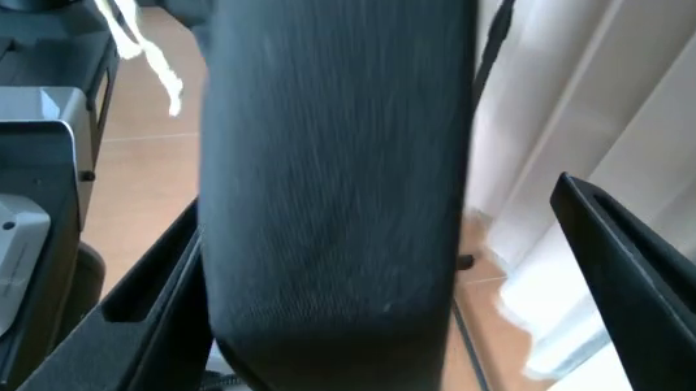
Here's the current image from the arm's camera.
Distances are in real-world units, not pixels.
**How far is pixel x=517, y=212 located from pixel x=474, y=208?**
Roughly 27 cm.

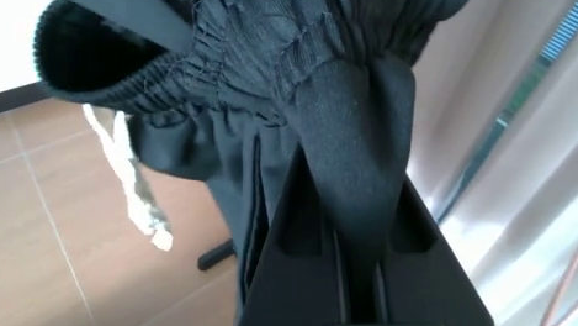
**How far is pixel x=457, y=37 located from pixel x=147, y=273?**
Roughly 109 cm.

